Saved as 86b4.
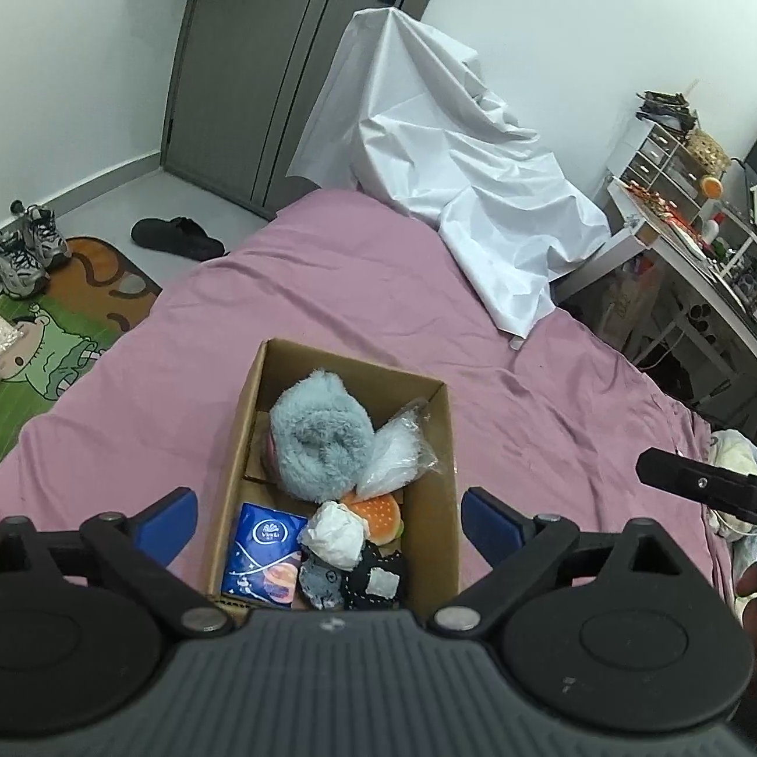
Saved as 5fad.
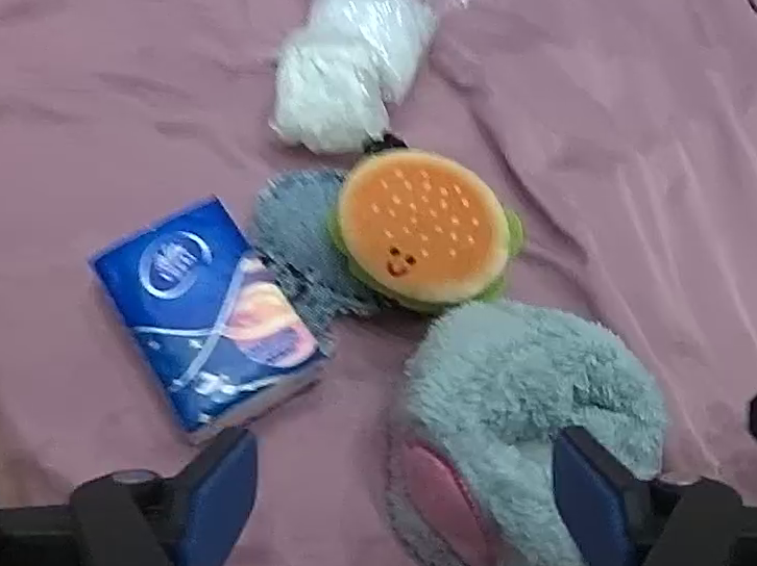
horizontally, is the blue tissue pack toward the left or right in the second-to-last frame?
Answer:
Left.
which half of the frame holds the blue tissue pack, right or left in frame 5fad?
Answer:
Left.
